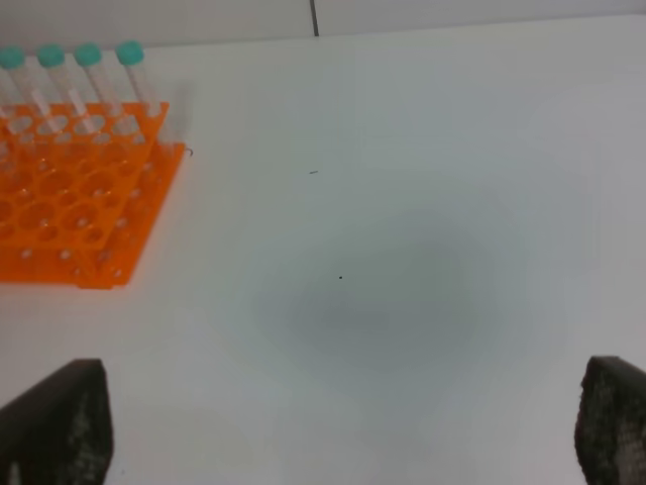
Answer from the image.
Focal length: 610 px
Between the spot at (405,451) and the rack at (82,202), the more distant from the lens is the rack at (82,202).
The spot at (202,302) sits 47 centimeters from the camera.
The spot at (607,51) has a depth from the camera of 62 centimeters.
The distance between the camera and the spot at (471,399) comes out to 39 centimeters.
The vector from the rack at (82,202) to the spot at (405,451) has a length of 30 centimeters.
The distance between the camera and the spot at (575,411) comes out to 38 centimeters.
